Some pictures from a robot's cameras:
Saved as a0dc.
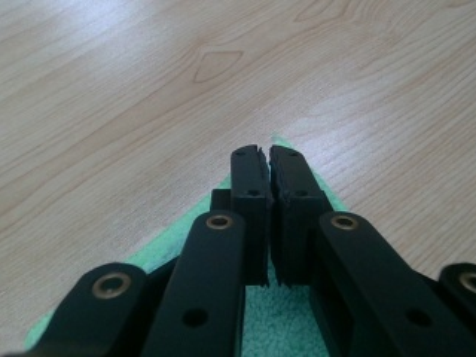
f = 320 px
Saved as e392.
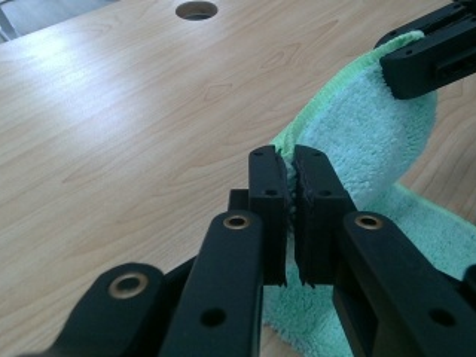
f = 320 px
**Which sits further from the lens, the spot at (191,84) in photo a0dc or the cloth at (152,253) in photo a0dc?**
The more distant is the spot at (191,84) in photo a0dc.

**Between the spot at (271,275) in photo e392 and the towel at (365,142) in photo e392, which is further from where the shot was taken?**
It would be the towel at (365,142) in photo e392.

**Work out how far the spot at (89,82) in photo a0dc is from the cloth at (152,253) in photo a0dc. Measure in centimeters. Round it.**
Approximately 10 cm.

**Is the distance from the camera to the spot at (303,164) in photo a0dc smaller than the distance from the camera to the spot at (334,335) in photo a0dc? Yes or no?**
no

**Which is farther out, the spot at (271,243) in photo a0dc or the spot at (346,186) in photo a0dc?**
Looks like the spot at (346,186) in photo a0dc.

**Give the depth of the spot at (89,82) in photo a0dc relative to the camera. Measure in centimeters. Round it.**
Somewhere near 16 cm.

